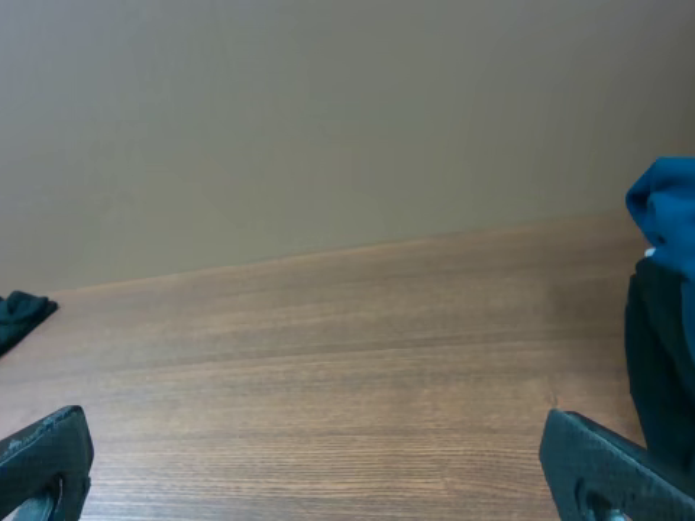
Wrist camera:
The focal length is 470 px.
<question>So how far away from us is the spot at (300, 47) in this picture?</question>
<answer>About 52.2 cm</answer>
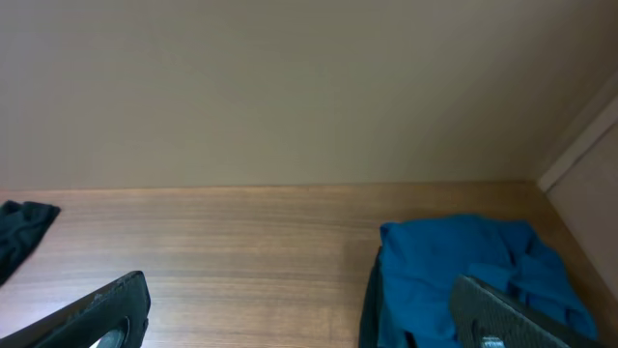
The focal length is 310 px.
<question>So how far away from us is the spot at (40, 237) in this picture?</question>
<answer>About 67.0 cm</answer>
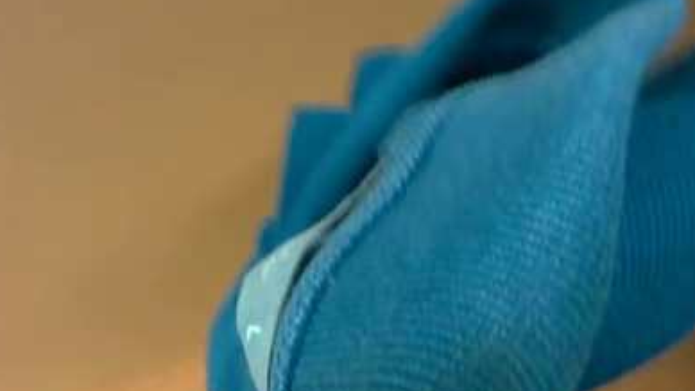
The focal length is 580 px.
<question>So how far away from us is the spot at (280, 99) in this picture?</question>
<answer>About 34.3 cm</answer>
